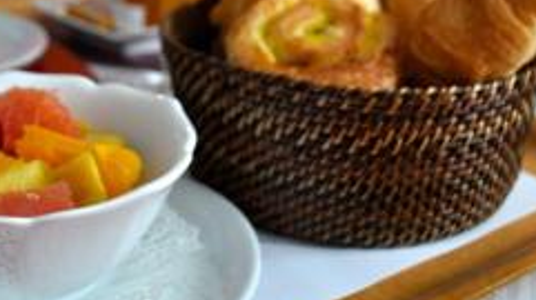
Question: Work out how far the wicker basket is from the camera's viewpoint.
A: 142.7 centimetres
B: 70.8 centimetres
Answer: B

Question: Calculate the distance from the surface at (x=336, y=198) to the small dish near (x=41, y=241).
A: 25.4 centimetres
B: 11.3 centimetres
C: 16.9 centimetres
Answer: C

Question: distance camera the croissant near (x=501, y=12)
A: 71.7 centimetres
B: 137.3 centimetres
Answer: A

